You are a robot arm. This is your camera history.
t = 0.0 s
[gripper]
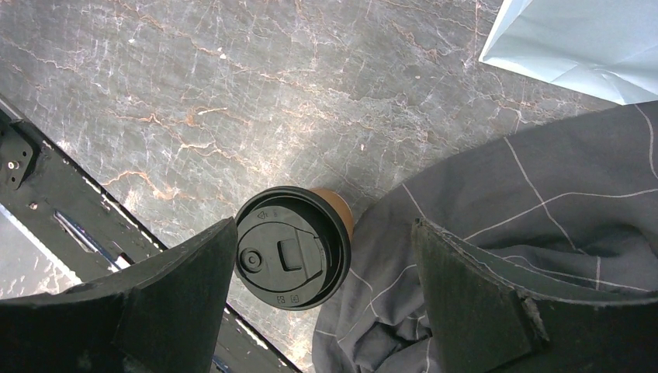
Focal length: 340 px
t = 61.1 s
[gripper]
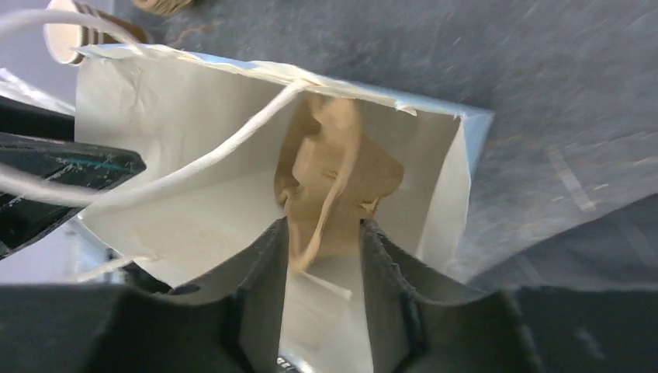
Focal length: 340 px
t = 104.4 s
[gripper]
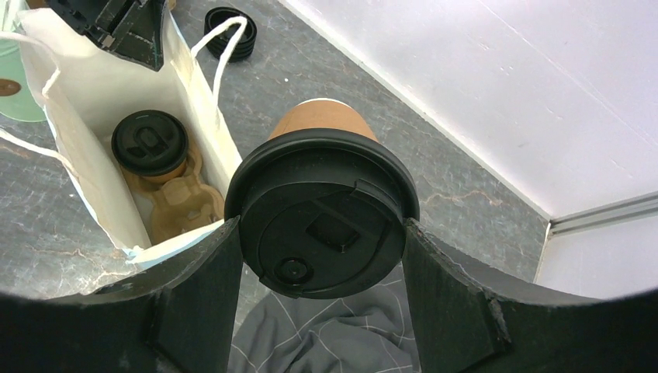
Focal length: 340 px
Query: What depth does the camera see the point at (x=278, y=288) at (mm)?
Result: 159 mm
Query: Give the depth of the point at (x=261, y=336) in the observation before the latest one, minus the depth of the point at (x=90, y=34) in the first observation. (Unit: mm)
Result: -278 mm
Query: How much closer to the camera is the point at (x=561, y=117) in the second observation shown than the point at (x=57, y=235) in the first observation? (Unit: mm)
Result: 103 mm
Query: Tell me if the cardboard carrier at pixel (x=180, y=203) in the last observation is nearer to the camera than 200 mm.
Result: Nope
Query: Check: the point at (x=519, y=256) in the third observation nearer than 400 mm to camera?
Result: Nope
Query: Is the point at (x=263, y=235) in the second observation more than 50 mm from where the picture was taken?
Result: Yep
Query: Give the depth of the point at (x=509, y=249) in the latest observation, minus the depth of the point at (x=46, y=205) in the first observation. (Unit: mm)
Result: 271 mm
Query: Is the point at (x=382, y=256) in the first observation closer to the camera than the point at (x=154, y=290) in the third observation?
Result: Nope
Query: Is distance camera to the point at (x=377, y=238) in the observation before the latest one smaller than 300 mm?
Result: Yep
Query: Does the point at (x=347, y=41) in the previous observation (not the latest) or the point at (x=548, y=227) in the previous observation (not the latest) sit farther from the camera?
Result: The point at (x=347, y=41) in the previous observation (not the latest)
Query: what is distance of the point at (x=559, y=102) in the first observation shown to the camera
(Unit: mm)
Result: 259 mm
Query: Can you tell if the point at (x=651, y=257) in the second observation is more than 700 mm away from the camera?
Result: Nope
